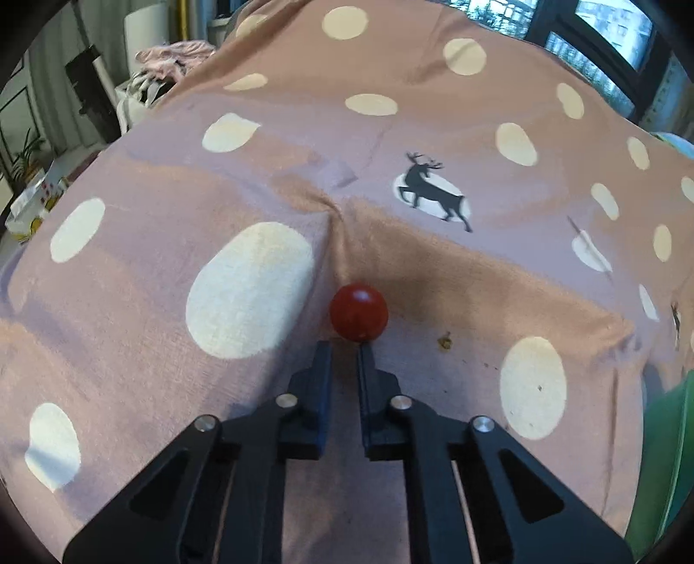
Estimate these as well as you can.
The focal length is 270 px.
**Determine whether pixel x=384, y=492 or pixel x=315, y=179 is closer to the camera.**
Pixel x=384, y=492

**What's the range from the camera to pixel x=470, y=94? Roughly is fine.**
276 millimeters

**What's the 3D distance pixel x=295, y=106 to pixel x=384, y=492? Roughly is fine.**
362 millimeters

